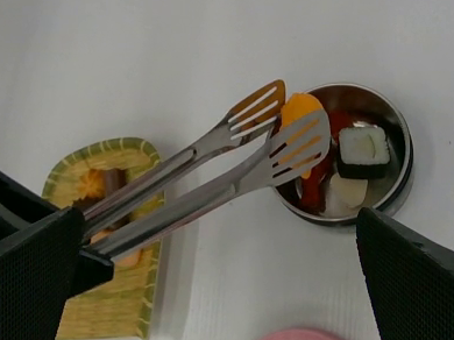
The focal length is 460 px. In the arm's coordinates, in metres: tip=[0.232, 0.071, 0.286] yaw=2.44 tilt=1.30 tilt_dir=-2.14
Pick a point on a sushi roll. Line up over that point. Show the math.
Sushi roll: pixel (362, 144)
Spot straight below the gripper: (358, 290)
Error right in the image ≈ 0.022 m
Error up in the image ≈ 0.115 m
Image right, in the arm's axes = (cos(yaw), sin(yaw)) = (cos(2.44), sin(2.44)) = (-0.764, 0.645)
Image up, in the arm's axes = (-sin(yaw), cos(yaw)) = (-0.645, -0.764)
Move = error right × image right + error up × image up = 0.022 × (-0.764, 0.645) + 0.115 × (-0.645, -0.764) = (-0.091, -0.074) m
Goal = tip + move = (0.232, 0.071) + (-0.091, -0.074) = (0.141, -0.003) m
Distance to move = √((-0.091)² + (-0.074)²) = 0.117 m
Lined up already (within 0.02 m)? 0.117 ≥ 0.02, so no
